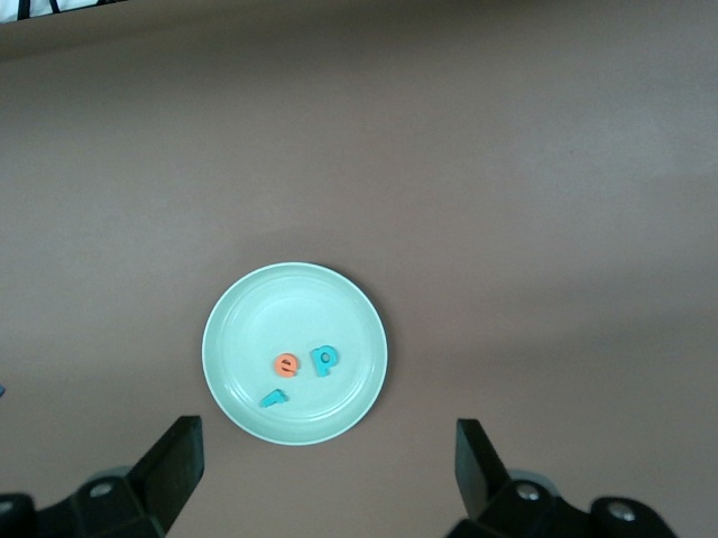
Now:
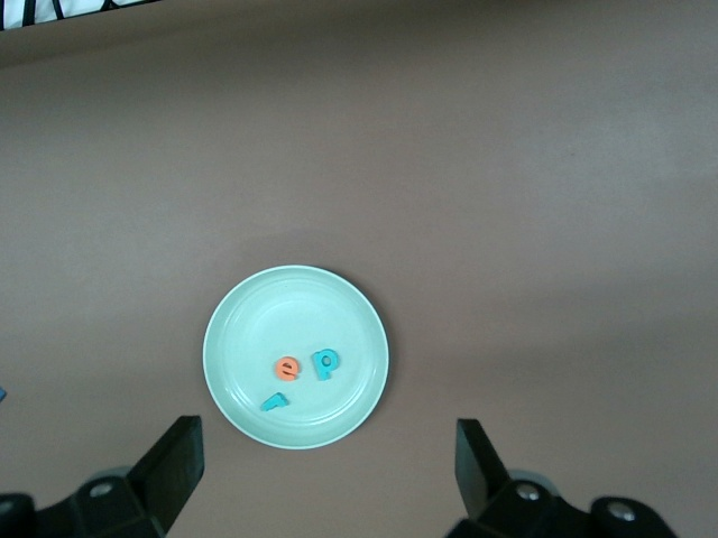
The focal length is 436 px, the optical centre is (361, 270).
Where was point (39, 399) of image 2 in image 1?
[38, 396]
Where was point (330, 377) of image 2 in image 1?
[329, 373]
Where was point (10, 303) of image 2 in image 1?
[8, 299]
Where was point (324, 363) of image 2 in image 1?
[323, 360]
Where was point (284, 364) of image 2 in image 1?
[283, 361]
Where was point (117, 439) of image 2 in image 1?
[116, 436]
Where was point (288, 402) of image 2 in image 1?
[287, 399]
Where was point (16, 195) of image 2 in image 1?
[13, 191]
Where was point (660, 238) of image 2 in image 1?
[657, 235]
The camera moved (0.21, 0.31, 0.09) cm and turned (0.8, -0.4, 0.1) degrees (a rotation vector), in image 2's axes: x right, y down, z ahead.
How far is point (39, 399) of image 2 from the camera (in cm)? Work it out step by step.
Match in image 1: (38, 396)
Lens distortion: small
With the camera's turn undone = (38, 396) rotated by (-0.8, 0.4, -0.1) degrees = (42, 403)
Parallax in y = 403 − 399 = 4 px, too small to triangulate
Depth by eye ≈ 50.0 cm
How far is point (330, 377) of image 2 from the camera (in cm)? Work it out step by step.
Match in image 1: (329, 373)
Lens distortion: small
With the camera's turn undone = (329, 373) rotated by (-0.8, 0.4, -0.1) degrees = (332, 379)
Parallax in x = 332 − 330 = 2 px, too small to triangulate
Depth by eye ≈ 48.0 cm
